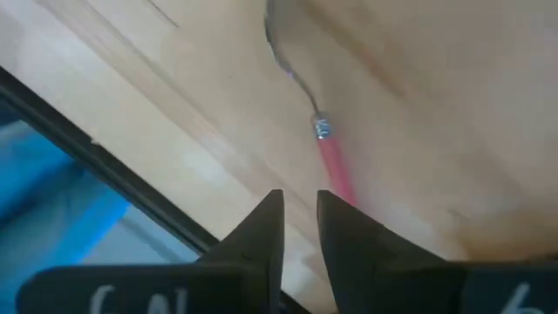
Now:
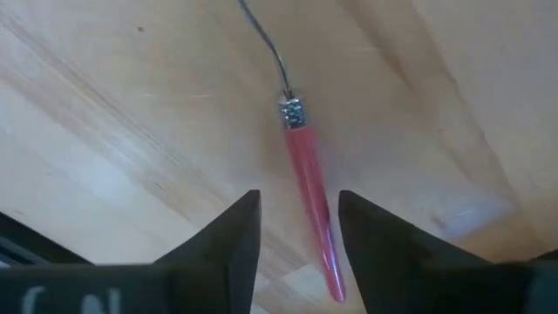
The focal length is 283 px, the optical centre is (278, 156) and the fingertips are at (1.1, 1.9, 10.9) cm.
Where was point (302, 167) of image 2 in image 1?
[333, 164]
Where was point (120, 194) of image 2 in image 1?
[217, 179]
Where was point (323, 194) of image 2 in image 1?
[351, 182]
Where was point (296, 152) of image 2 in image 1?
[327, 153]
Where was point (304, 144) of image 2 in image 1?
[331, 148]
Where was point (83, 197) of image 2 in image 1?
[196, 179]
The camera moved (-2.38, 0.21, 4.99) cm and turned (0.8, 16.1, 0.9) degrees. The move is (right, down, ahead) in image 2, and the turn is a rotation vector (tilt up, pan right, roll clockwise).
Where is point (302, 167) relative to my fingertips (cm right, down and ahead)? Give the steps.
Match in image 1: (333, 164)
Lens distortion: small
Corrected for the turn = (333, 164) rotated by (-0.8, -16.1, -0.9) degrees = (253, 168)
Shift in x = 253 − 302 = -49 px
Pixels from centre = 253 − 278 = -25 px
Depth = (focal length × move right − pixels from centre × move ahead) / shift = (283 × (-2.38) − (-25) × 4.99) / (-49) = (-673.54 − (-124.75)) / (-49) = -548.79 / (-49) = 11.2 cm
Right of the camera = (x − centre x) × depth / focal length = (302 − 278) × 11.2 / 283 = 0.9 cm
Down from the camera = (y − centre y) × depth / focal length = (167 − 156) × 11.2 / 283 = 0.4 cm
From the fingertips = (right, down, depth) − fingertips = (0.9, 0.4, 11.2) − (1.1, 1.9, 10.9) = (-0.2, -1.5, 0.3) cm
Would closing now pinch that exact spot? maybe
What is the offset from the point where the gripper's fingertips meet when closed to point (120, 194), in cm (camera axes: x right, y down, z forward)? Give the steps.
Match in image 1: (217, 179)
Lens distortion: small
Corrected for the turn = (217, 179) rotated by (-0.8, -16.1, -0.9) degrees = (126, 187)
Shift in y = 187 − 194 = -7 px, too small to triangulate
Depth ≈ 12.1 cm
Right of the camera = (x − centre x) × depth / focal length = (120 − 278) × 12.1 / 283 = -6.8 cm
Down from the camera = (y − centre y) × depth / focal length = (194 − 156) × 12.1 / 283 = 1.6 cm
From the fingertips = (right, down, depth) − fingertips = (-6.8, 1.6, 12.1) − (1.1, 1.9, 10.9) = (-7.9, -0.3, 1.2) cm
Would closing now pinch that exact spot? no
